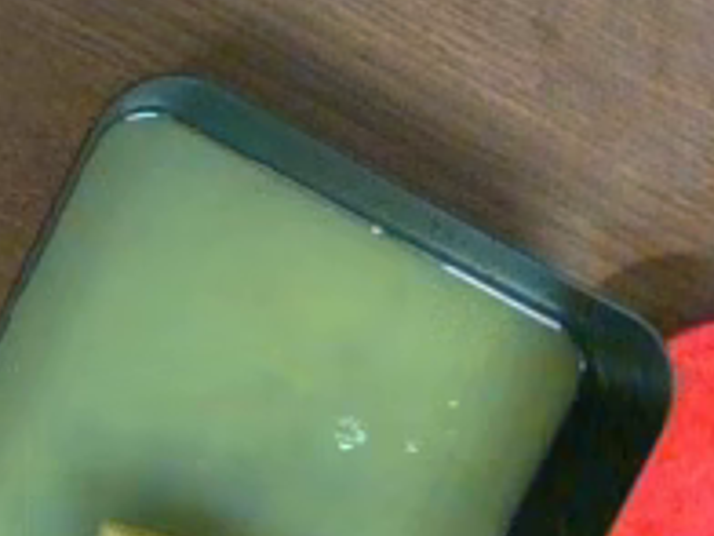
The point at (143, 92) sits 31.3 centimetres from the camera.
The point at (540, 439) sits 39.2 centimetres from the camera.
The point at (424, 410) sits 37.6 centimetres from the camera.
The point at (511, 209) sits 38.8 centimetres from the camera.
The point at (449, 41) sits 37.5 centimetres from the camera.
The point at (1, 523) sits 33.0 centimetres from the camera.
